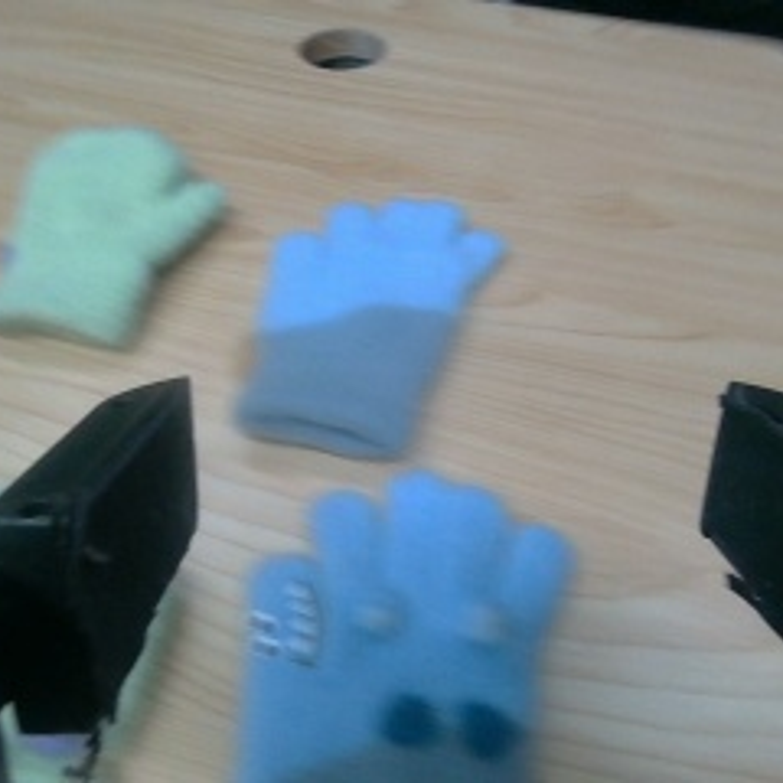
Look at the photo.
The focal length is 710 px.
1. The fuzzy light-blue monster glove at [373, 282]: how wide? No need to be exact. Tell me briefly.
Measured across, the fuzzy light-blue monster glove at [373, 282] comes to 7 cm.
